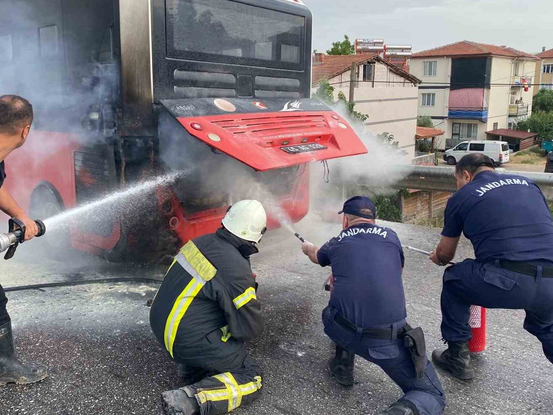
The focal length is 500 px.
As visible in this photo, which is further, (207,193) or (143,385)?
(207,193)

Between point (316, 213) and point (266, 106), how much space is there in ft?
9.09

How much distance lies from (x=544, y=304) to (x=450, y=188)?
12.3 ft

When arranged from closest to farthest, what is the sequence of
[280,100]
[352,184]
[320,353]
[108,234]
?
[320,353], [108,234], [280,100], [352,184]

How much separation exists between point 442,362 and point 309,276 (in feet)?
6.01

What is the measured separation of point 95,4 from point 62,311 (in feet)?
8.37

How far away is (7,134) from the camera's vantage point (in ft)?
8.54

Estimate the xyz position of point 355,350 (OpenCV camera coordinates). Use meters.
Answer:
(0.45, 0.82, 2.91)

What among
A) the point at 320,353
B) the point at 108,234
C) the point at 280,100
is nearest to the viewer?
the point at 320,353

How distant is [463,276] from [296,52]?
3.47 m

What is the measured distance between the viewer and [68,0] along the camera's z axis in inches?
171

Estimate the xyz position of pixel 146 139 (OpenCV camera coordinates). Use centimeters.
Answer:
(-110, -57, 413)

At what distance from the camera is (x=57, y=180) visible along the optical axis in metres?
4.85

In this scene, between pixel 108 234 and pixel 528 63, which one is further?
pixel 528 63

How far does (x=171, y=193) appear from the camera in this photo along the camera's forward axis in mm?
4307

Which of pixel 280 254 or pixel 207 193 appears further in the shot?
pixel 280 254

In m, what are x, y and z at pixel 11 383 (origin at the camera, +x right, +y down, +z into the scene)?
(-1.61, 1.07, 2.99)

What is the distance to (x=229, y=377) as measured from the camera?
280cm

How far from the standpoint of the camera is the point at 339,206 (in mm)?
7454

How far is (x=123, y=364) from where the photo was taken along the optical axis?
3.23 m

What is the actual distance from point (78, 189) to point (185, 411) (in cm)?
274

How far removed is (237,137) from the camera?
12.8 feet

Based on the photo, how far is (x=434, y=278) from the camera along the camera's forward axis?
4.95 meters
